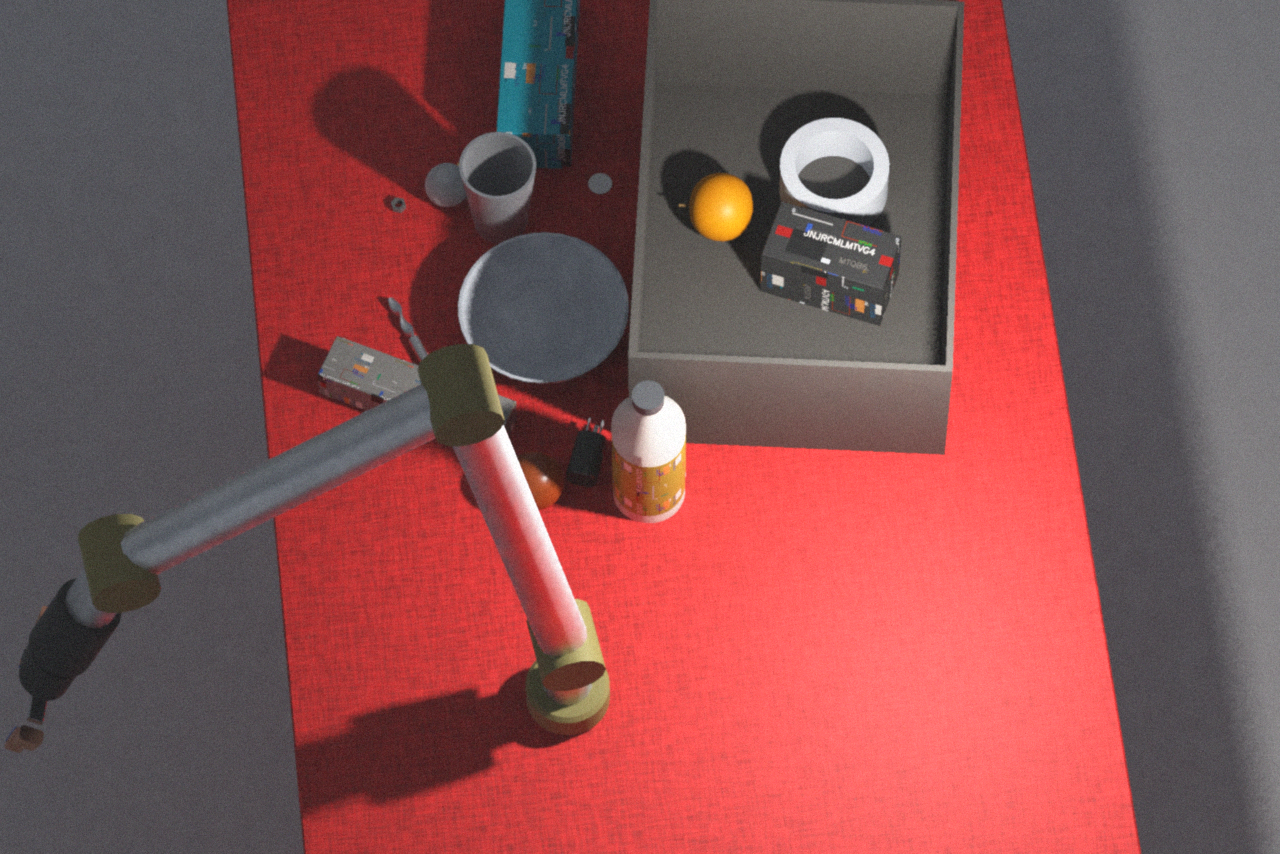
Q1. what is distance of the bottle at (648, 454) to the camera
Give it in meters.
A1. 5.30 m

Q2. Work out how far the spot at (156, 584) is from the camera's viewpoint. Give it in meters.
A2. 4.87 m

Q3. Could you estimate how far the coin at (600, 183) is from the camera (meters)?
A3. 5.59 m

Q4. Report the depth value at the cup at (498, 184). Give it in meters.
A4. 5.56 m

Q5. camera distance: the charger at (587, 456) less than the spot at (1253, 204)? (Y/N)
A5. Y

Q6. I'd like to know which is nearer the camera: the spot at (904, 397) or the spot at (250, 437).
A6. the spot at (904, 397)

